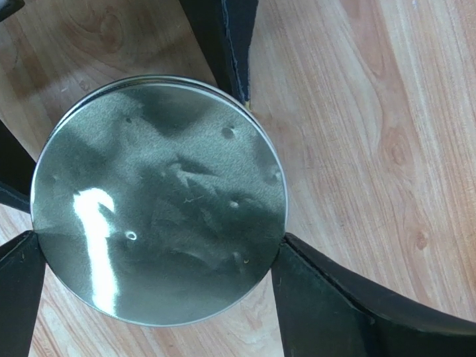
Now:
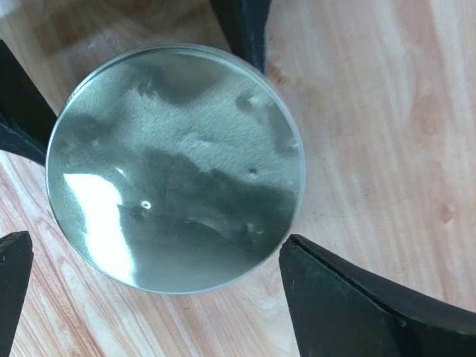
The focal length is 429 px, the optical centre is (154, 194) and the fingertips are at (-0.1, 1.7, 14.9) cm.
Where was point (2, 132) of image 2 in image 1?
out of view
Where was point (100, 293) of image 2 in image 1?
[82, 334]
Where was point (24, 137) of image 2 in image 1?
out of view
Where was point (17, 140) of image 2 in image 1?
out of view
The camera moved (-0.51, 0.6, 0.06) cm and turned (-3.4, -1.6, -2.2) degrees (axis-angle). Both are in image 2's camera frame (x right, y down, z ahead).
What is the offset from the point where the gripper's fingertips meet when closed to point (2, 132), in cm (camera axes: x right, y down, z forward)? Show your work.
Same point in image 1: out of view, so can't triangulate
Depth by eye: about 14.0 cm
Right of the camera = (x - centre x) * depth / focal length = (2 - 154) * 14.0 / 429 = -5.0 cm
Down from the camera = (y - centre y) * depth / focal length = (132 - 194) * 14.0 / 429 = -2.0 cm
Offset = (right, down, depth) - fingertips = (-5.0, -2.0, 14.0) - (-0.1, 1.7, 14.9) = (-4.9, -3.7, -0.9) cm
Between the fingers? no
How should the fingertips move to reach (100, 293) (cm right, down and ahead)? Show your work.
Same point in image 1: (82, 334)
Lens distortion: small, but there's too little parallax to triangulate reliably
Depth by eye: about 23.1 cm
Right of the camera = (x - centre x) * depth / focal length = (100 - 154) * 23.1 / 429 = -2.9 cm
Down from the camera = (y - centre y) * depth / focal length = (293 - 194) * 23.1 / 429 = 5.3 cm
Offset = (right, down, depth) - fingertips = (-2.9, 5.3, 23.1) - (-0.1, 1.7, 14.9) = (-2.8, 3.6, 8.2) cm
Between the fingers? no
